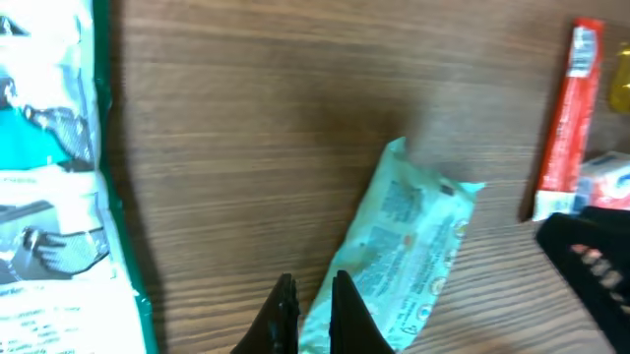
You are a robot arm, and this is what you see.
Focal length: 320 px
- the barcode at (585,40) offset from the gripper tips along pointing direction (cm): 16.7
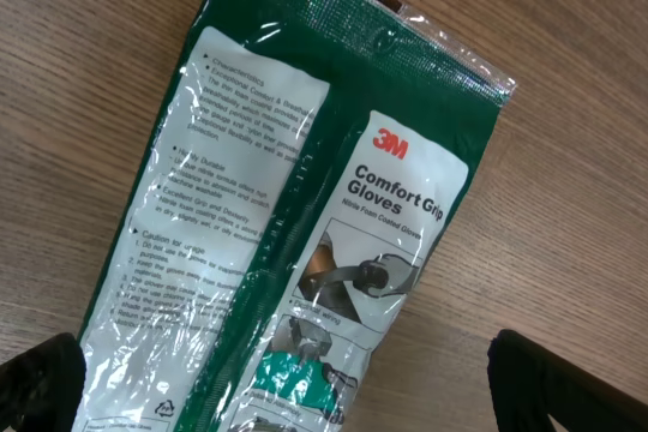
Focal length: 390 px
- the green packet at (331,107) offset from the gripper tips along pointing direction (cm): 8.4
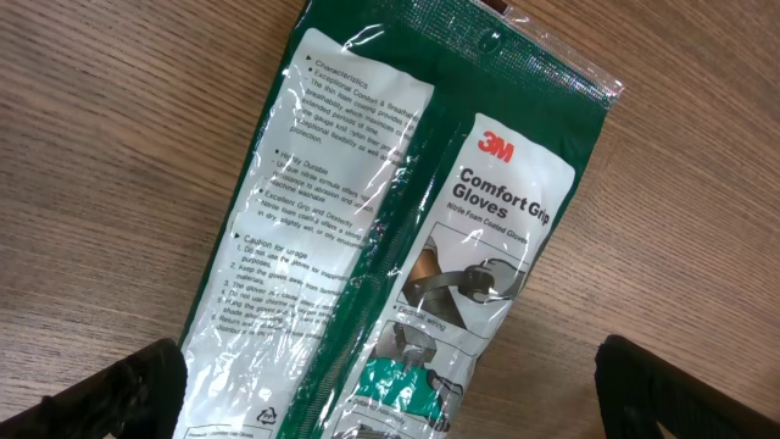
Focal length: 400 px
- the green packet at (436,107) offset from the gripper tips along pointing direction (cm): 8.5
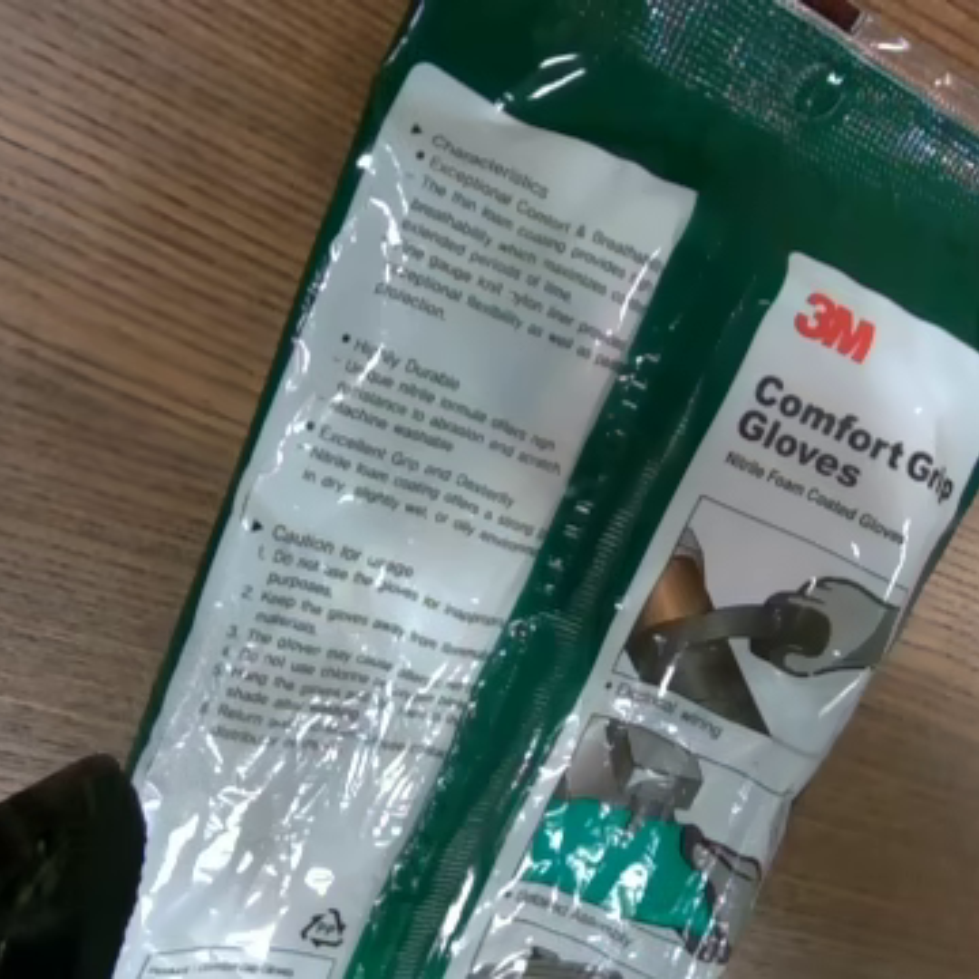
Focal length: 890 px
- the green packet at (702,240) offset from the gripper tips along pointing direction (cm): 8.5
